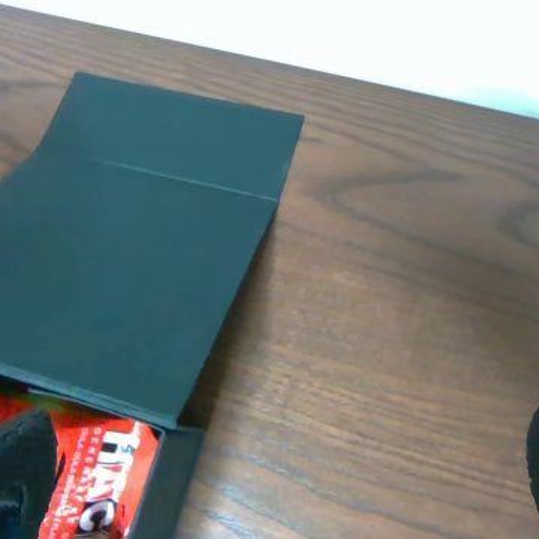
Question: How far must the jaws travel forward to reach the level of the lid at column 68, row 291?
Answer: 0.187m

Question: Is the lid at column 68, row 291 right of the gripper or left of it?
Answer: left

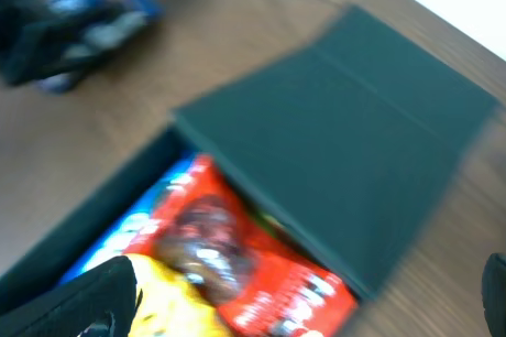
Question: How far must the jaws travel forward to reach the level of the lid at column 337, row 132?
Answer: 0.226m

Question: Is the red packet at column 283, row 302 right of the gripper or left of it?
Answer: left

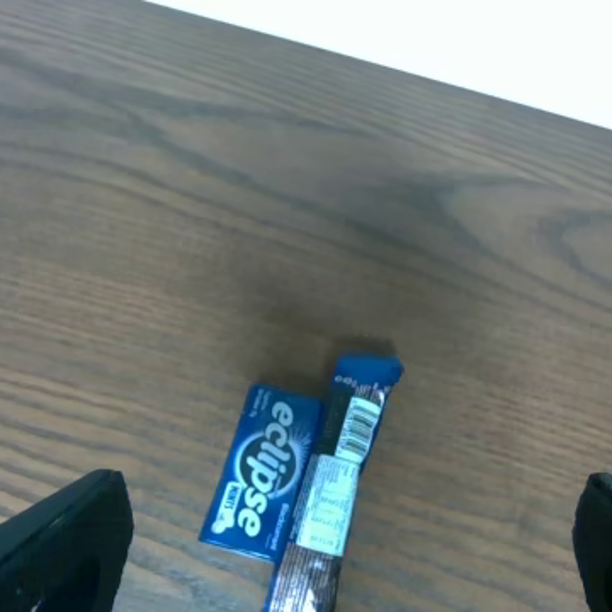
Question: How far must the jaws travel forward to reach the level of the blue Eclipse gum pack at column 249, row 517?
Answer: 0.111m

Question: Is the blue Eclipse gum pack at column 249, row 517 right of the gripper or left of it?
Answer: left

